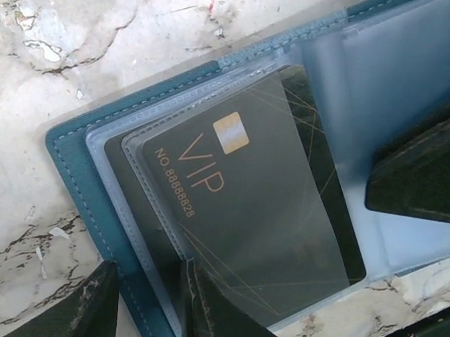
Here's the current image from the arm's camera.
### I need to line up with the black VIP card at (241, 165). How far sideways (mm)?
Probably 29mm right.

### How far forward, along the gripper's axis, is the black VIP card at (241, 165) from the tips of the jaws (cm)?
About 2.1cm along the axis.

